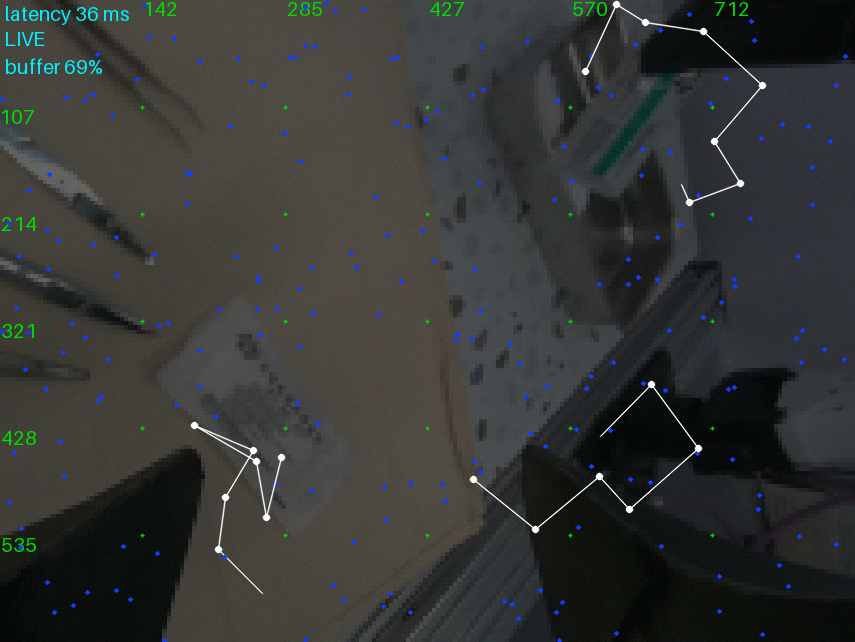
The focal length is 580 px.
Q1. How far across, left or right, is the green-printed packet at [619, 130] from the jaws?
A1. Right 12.8 centimeters

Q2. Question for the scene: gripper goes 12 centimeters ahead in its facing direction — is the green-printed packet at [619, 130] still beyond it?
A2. Yes

